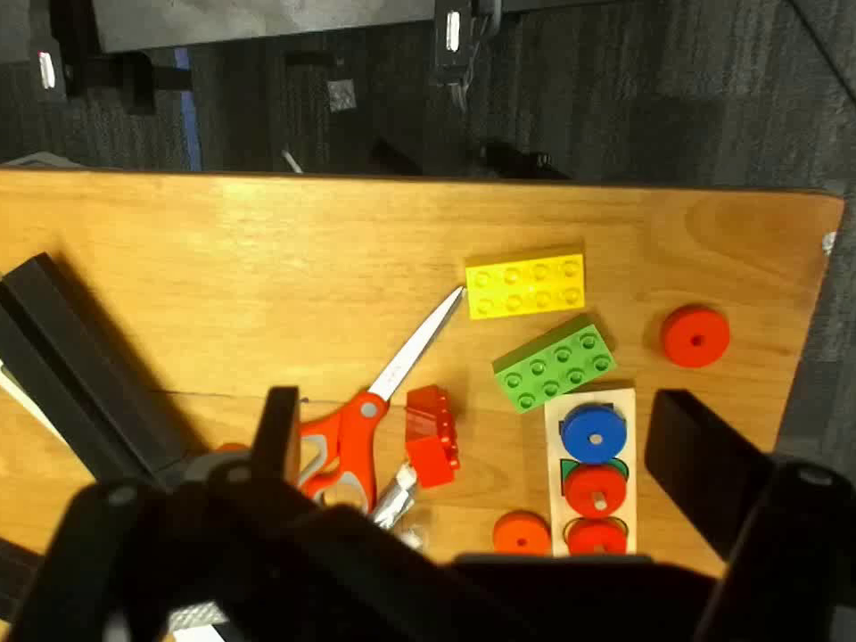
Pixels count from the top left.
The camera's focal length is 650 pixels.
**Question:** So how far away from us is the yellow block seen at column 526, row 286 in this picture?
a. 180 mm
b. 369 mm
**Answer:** b

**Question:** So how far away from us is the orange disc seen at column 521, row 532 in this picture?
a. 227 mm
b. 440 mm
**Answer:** b

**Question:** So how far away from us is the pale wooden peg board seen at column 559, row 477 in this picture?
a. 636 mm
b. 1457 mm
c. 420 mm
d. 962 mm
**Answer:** c

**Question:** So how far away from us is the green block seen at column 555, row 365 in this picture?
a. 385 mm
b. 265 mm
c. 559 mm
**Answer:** a

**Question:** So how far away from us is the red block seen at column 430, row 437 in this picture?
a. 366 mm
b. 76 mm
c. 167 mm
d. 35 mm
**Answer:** a

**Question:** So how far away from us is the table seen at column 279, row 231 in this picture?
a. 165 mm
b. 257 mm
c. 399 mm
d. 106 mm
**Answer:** c

